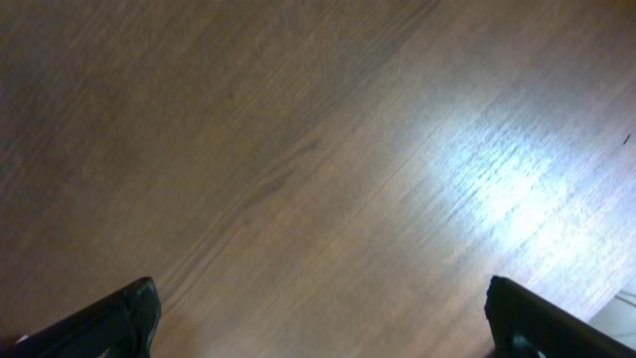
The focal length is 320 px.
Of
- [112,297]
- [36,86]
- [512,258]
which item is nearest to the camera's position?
[112,297]

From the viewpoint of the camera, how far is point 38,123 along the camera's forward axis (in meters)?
0.265

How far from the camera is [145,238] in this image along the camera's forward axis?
295 mm

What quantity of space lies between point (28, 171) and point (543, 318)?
0.359 m

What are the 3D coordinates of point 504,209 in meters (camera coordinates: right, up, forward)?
(0.194, -0.032, 0.328)

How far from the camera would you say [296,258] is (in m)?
0.315

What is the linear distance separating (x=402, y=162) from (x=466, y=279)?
149 mm

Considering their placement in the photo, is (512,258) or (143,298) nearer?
(143,298)

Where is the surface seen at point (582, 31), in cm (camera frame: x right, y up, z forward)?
(25.0, 13.7, 29.8)

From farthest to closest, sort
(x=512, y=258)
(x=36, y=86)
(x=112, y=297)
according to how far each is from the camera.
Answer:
(x=512, y=258)
(x=36, y=86)
(x=112, y=297)

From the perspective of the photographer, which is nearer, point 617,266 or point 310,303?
point 310,303

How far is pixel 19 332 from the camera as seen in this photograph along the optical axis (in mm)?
300

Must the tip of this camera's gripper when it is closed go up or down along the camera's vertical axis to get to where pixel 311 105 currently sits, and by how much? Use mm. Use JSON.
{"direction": "up", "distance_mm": 98}

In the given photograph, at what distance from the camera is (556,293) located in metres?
0.357

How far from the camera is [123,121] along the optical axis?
0.272m

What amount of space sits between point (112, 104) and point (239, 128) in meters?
0.107

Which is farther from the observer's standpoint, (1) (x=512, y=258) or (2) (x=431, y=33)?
(1) (x=512, y=258)

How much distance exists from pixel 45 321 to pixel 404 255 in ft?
1.150

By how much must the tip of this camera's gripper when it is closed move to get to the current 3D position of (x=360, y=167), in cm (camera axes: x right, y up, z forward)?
(4.2, 4.4, 20.8)

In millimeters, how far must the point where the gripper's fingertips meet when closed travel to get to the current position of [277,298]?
245

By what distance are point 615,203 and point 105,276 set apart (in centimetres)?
52.1

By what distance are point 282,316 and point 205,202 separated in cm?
14.0

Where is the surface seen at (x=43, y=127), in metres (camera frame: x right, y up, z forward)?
(-0.227, 0.042, 0.267)

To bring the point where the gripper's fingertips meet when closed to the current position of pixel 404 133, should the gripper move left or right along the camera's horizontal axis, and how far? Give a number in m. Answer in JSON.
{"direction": "right", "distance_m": 0.084}

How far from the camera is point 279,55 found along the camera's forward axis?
27.5cm

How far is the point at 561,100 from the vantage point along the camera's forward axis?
31.0 centimetres

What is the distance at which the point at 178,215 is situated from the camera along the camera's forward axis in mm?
294
